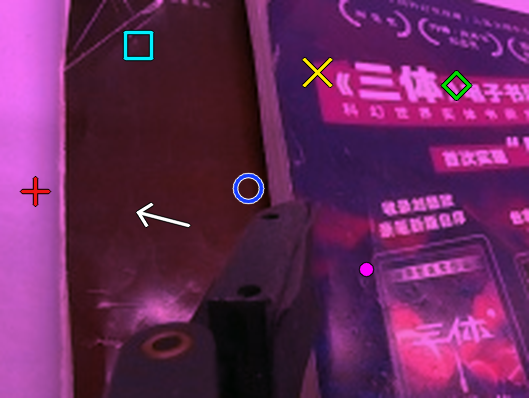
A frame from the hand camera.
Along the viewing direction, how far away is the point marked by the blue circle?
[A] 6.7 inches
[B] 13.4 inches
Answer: A
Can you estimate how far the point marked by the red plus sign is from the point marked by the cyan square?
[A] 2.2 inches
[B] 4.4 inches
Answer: A
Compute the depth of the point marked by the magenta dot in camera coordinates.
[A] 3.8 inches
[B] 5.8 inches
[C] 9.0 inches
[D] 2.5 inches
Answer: B
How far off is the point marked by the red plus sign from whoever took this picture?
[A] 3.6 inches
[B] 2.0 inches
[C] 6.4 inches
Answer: C
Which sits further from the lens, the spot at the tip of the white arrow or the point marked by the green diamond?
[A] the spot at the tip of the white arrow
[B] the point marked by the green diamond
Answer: B
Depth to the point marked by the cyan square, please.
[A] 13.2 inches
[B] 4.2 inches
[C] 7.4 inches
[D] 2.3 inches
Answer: C
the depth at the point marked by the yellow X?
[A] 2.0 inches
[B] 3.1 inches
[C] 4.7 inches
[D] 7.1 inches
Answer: D
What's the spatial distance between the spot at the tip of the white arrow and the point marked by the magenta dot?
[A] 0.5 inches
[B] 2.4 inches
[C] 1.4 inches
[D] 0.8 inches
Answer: B
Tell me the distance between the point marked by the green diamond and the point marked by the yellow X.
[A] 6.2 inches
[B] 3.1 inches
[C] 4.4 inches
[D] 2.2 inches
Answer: D
